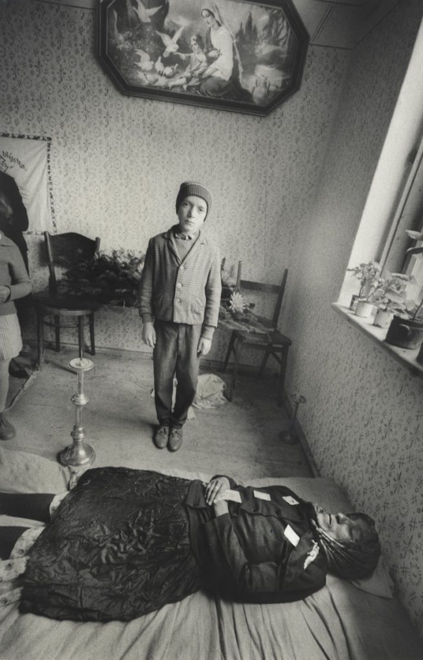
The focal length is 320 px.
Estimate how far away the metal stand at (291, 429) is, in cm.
243.4
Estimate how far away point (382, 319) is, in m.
1.718
